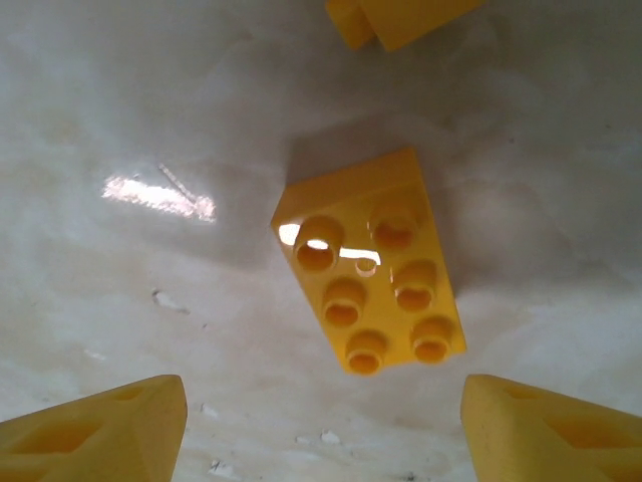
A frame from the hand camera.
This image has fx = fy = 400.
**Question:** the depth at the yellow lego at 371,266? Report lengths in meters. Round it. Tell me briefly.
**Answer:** Roughly 0.08 m from the viewpoint.

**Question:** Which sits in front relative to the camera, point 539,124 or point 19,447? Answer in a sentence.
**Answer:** Point 19,447 is the nearer one.

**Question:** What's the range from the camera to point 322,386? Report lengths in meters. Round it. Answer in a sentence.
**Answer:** It's about 0.14 m away.

